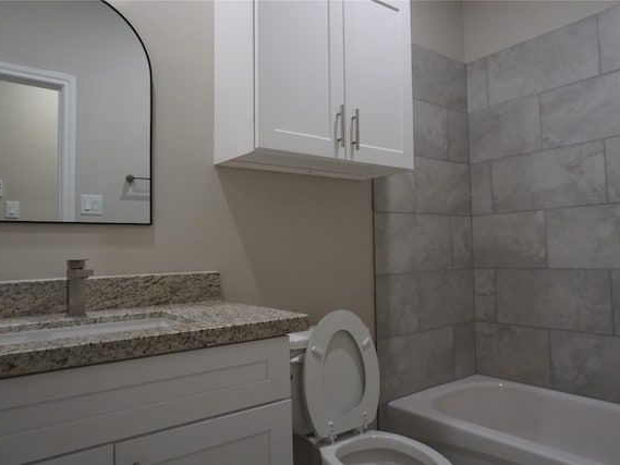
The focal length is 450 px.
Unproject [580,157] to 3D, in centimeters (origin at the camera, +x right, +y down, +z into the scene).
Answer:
(133, -37, 220)

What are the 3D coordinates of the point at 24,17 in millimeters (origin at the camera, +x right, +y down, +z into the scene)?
(-867, -653, 1409)

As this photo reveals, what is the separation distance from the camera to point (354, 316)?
1755 millimetres

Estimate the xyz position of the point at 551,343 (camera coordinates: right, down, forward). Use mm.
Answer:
(1238, 569, 2283)

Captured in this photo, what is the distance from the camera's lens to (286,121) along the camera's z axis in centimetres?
155

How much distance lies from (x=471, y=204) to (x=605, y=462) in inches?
56.1

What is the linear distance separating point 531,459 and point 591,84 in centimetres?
174

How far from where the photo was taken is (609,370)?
207 centimetres

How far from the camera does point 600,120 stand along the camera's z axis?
6.95 feet

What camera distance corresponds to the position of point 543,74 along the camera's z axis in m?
2.37

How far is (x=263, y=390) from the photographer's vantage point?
1174 millimetres

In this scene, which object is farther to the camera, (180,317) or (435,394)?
(435,394)

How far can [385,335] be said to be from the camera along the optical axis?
88.0 inches

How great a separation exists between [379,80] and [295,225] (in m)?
0.69

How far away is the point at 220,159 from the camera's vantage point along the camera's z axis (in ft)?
5.61

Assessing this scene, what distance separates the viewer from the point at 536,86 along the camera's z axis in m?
2.39

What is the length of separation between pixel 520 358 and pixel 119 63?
7.64 ft

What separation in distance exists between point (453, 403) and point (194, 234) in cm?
159

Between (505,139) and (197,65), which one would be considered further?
(505,139)

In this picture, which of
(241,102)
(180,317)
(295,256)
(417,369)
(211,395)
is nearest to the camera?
(211,395)

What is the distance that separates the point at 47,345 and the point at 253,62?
3.44 feet

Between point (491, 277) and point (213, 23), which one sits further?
point (491, 277)

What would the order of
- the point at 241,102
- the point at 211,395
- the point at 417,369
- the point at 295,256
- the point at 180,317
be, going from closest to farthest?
the point at 211,395 < the point at 180,317 < the point at 241,102 < the point at 295,256 < the point at 417,369
